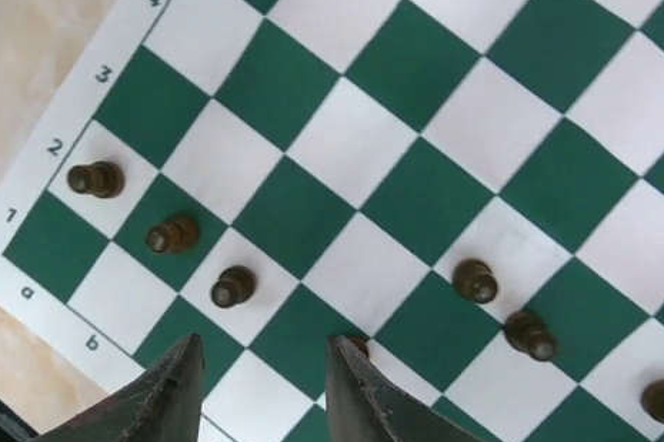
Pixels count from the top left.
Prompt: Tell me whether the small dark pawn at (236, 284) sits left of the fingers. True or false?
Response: true

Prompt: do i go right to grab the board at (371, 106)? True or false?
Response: true

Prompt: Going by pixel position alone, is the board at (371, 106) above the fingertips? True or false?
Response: true

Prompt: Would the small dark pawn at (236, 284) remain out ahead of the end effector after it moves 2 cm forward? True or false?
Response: true

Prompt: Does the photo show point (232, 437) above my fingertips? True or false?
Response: false

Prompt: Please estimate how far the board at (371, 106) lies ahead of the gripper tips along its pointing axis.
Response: 10.6 cm

